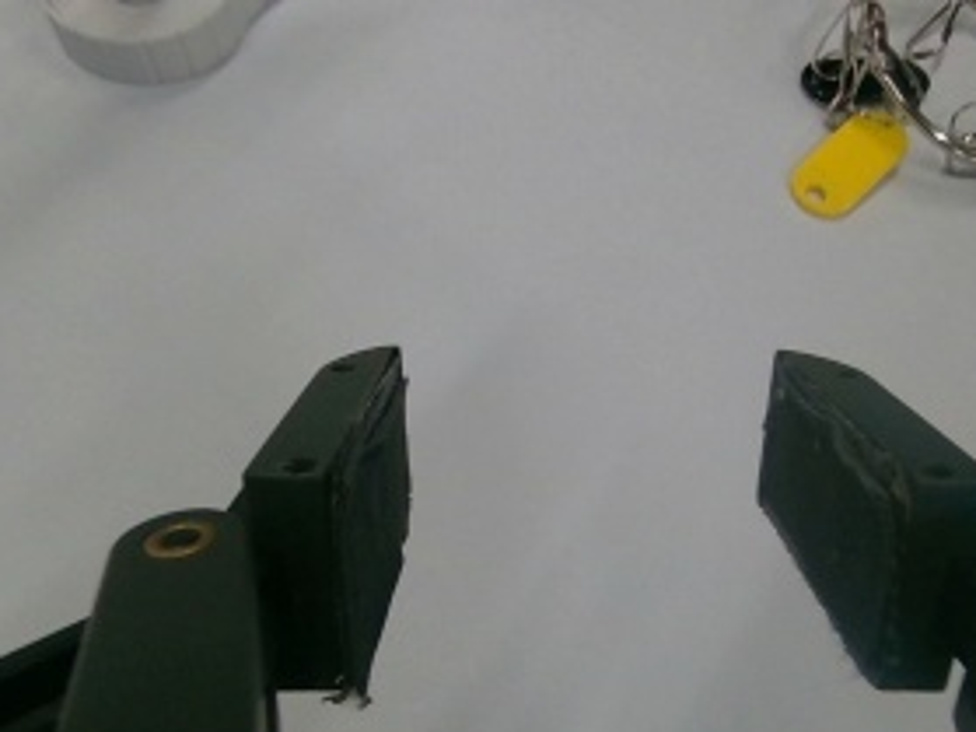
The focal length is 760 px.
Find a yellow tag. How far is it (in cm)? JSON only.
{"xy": [855, 159], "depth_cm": 24.7}
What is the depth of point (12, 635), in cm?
17.3
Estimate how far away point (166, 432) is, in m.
0.194
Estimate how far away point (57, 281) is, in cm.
20.6
